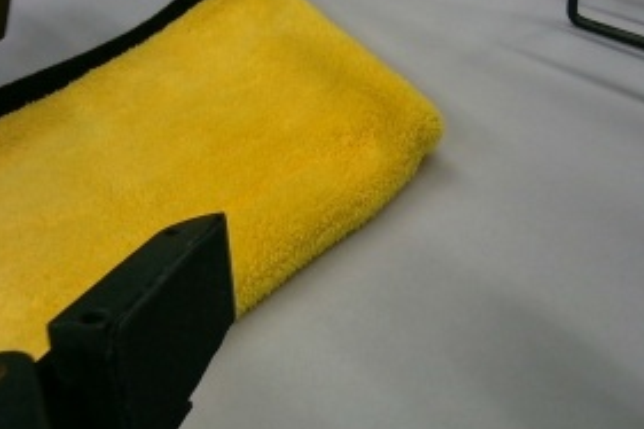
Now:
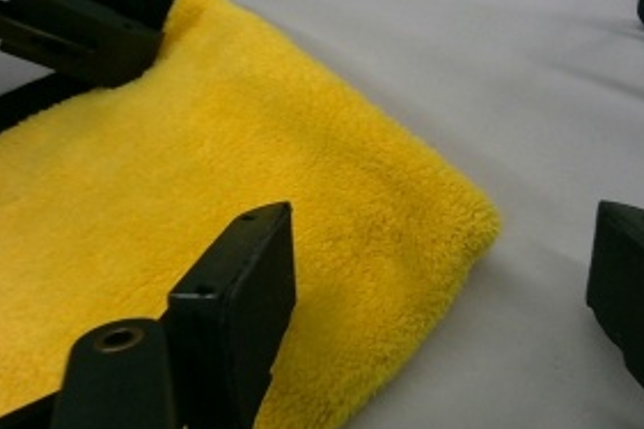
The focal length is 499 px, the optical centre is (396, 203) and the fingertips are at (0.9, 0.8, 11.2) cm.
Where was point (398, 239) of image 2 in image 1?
[378, 135]
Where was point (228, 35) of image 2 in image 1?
[279, 5]
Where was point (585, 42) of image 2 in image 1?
[530, 32]
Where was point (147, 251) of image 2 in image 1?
[213, 137]
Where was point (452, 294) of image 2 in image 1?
[408, 169]
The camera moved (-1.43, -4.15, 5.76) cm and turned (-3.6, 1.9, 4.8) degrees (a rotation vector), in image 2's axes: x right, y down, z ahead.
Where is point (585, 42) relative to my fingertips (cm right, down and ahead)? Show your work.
Match in image 1: (530, 32)
Lens distortion: small
With the camera's turn undone = (530, 32) rotated by (3.6, -1.9, -4.8) degrees = (499, -13)
Parallax in x = 499 - 585 = -86 px
Pixels from centre = 499 - 396 = 103 px
Depth = (focal length * move right - pixels from centre * move ahead) / parallax = (499 * (-1.43) - 103 * 5.76) / (-86) = (-713.57 - 593.28) / (-86) = -1306.85 / (-86) = 15.2 cm
Right of the camera = (x - centre x) * depth / focal length = (585 - 396) * 15.2 / 499 = 5.8 cm
Down from the camera = (y - centre y) * depth / focal length = (42 - 203) * 15.2 / 499 = -4.9 cm
Offset = (right, down, depth) - fingertips = (5.8, -4.9, 15.2) - (0.9, 0.8, 11.2) = (4.9, -5.7, 4.0) cm
Would closing now pinch that exact spot? no
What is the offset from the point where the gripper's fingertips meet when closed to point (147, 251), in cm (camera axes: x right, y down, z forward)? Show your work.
Match in image 1: (213, 137)
Lens distortion: small
With the camera's turn undone = (213, 137) rotated by (3.6, -1.9, -4.8) degrees = (186, 120)
Parallax in y = 120 - 251 = -131 px
Pixels from centre = 120 - 203 = -83 px
Depth = (focal length * move down - pixels from centre * move ahead) / parallax = (499 * (-4.15) - (-83) * 5.76) / (-131) = (-2070.85 - (-478.08)) / (-131) = -1592.77 / (-131) = 12.2 cm
Right of the camera = (x - centre x) * depth / focal length = (147 - 396) * 12.2 / 499 = -6.1 cm
Down from the camera = (y - centre y) * depth / focal length = (251 - 203) * 12.2 / 499 = 1.2 cm
Offset = (right, down, depth) - fingertips = (-6.1, 1.2, 12.2) - (0.9, 0.8, 11.2) = (-7.0, 0.4, 1.0) cm
Would closing now pinch that exact spot? no
